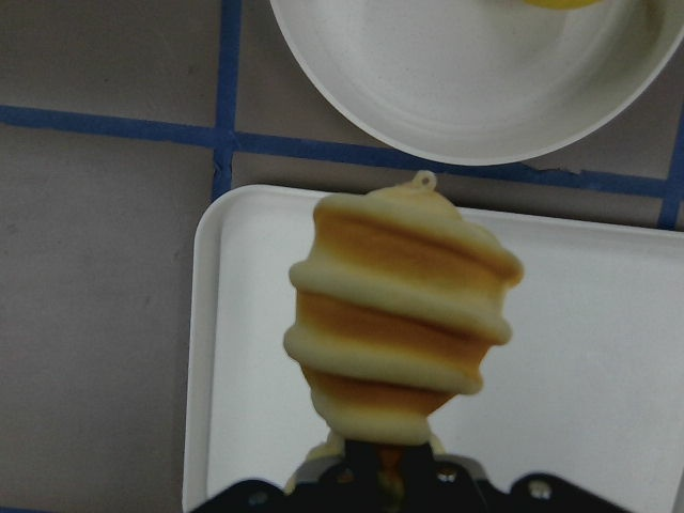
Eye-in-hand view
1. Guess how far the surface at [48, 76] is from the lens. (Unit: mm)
251mm.
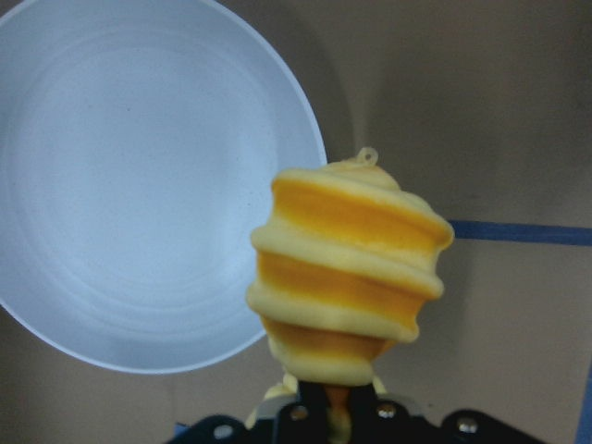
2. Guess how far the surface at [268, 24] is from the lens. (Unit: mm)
219mm.
